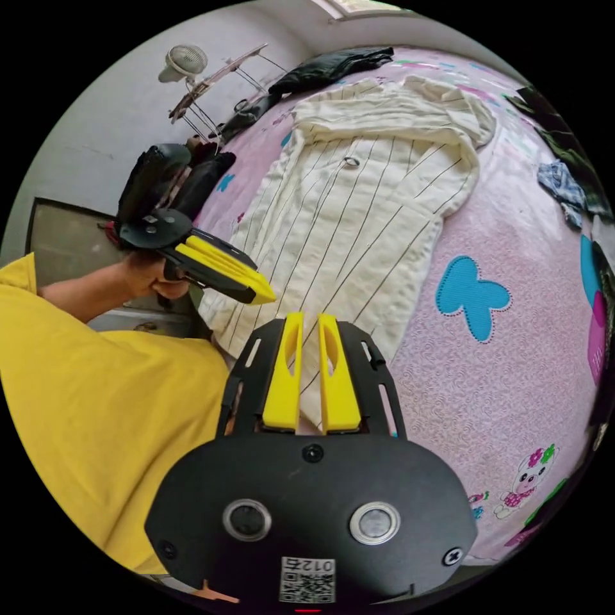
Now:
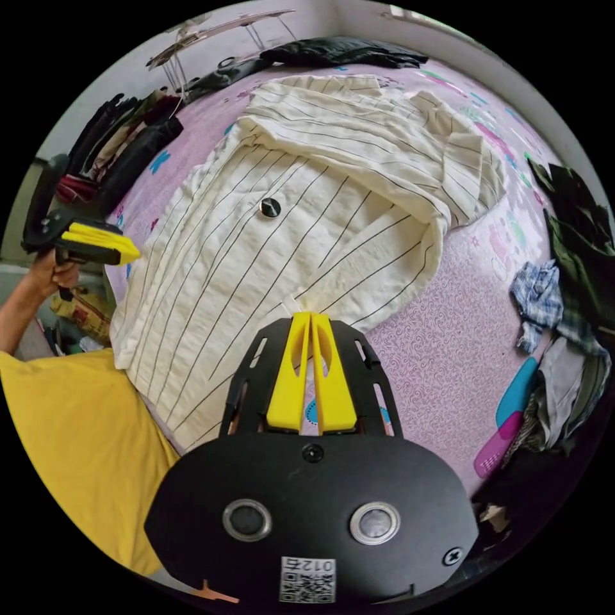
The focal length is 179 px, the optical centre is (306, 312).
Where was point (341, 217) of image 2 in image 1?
[402, 158]
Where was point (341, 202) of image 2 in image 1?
[398, 150]
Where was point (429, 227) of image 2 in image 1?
[461, 145]
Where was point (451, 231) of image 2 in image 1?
[476, 150]
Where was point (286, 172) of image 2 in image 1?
[351, 146]
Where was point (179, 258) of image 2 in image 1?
[280, 217]
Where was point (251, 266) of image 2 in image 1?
[351, 197]
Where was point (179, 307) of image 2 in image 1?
[288, 248]
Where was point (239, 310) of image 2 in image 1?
[349, 229]
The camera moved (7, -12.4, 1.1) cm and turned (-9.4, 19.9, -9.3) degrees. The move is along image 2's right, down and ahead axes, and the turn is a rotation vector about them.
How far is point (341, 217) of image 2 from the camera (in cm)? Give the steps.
In image 1: (402, 158)
Lens distortion: too large to triangulate
Depth: about 16.2 cm
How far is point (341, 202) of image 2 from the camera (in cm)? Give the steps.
In image 1: (398, 150)
Lens distortion: too large to triangulate
Depth: about 16.0 cm
